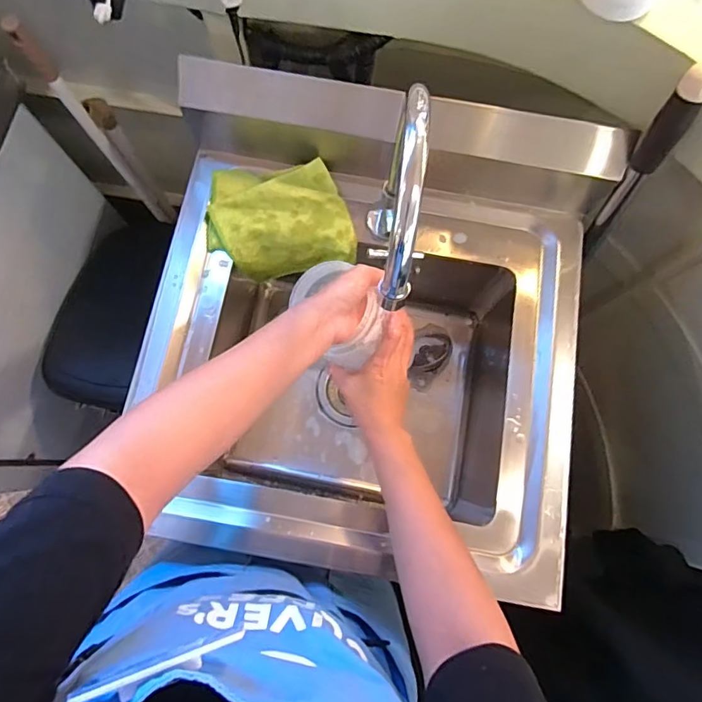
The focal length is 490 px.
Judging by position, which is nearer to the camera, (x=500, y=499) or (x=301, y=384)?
(x=500, y=499)

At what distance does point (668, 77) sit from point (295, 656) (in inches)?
22.94

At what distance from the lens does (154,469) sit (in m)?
0.327

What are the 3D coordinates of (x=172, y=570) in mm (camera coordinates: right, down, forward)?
(-182, 224, 501)

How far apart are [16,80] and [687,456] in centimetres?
114.5

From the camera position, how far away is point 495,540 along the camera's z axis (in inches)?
20.92

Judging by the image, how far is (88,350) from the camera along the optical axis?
0.824 metres

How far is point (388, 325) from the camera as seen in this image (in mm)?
502

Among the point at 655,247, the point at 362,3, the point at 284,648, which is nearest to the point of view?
the point at 284,648

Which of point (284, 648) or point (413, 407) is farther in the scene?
point (413, 407)

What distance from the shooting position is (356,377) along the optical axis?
0.531 m

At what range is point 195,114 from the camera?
59.1 centimetres

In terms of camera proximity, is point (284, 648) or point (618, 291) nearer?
point (284, 648)

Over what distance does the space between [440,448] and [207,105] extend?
561mm

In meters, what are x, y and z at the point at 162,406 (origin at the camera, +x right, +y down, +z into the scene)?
(-0.133, 0.039, 0.343)

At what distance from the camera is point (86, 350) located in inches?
32.37

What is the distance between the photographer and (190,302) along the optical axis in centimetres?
58.5

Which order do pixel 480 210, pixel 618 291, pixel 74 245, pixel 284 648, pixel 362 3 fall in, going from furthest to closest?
pixel 74 245 → pixel 618 291 → pixel 480 210 → pixel 362 3 → pixel 284 648

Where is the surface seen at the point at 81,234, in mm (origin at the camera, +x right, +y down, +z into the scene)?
(-507, -219, 907)

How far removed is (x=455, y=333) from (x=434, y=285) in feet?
0.309

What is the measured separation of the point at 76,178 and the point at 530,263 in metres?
0.782

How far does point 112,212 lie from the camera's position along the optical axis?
975 millimetres

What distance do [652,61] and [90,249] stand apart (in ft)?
3.066
